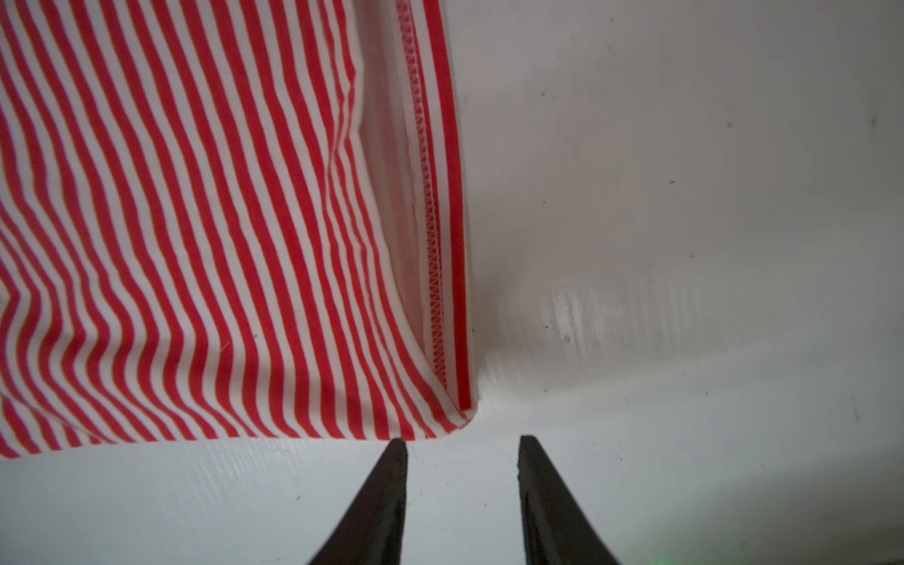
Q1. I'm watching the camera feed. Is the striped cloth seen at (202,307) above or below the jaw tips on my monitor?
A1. above

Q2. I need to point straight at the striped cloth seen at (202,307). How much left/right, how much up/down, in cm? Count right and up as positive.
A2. (-10.0, 2.2)

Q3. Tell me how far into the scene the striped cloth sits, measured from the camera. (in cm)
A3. 12.3

